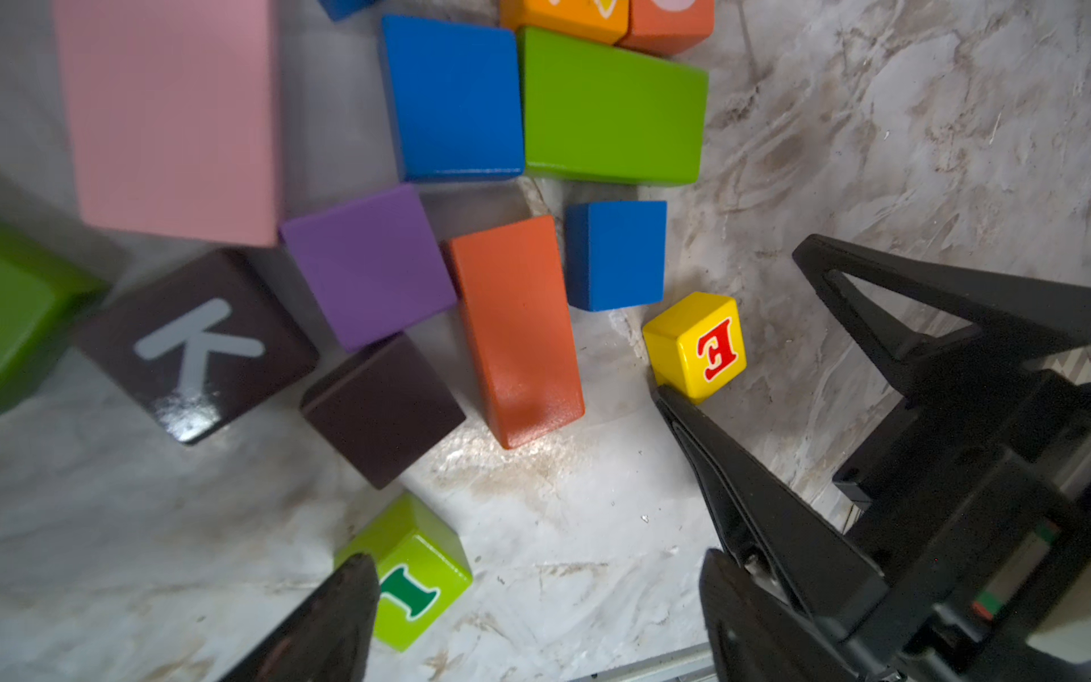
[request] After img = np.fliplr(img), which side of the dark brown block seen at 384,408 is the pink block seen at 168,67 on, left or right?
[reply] right
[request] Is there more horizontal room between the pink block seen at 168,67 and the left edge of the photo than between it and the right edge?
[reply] no
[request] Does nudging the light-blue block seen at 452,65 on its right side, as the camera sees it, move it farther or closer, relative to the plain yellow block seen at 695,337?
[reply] farther
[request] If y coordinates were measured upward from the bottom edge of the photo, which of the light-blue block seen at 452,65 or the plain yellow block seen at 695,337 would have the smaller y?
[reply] the plain yellow block
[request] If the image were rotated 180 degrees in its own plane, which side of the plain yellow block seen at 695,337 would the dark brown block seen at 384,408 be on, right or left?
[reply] right
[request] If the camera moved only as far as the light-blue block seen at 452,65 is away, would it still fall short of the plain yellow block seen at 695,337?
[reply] yes
